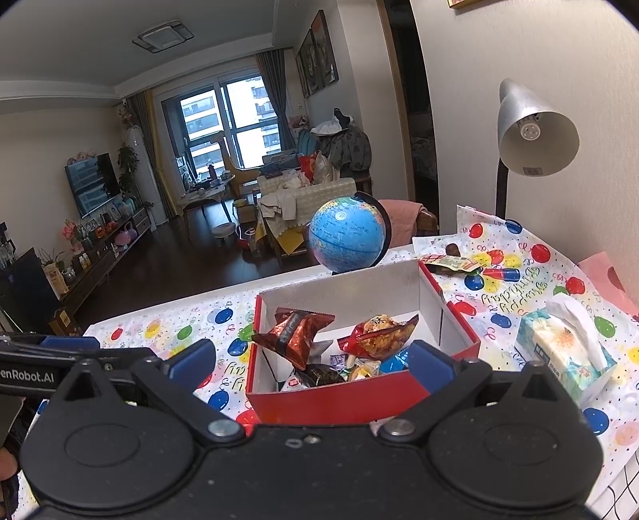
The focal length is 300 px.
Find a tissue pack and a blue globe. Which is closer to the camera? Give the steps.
Tissue pack: pixel (544, 338), depth ≈ 30.9 cm
Blue globe: pixel (347, 230), depth ≈ 47.8 cm
Compare the depths: 30.9 < 47.8
Closer: tissue pack
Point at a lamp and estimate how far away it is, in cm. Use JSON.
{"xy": [538, 139], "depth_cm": 32.8}
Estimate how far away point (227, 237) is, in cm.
321.6
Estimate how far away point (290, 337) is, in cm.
37.6
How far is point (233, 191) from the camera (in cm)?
434.5
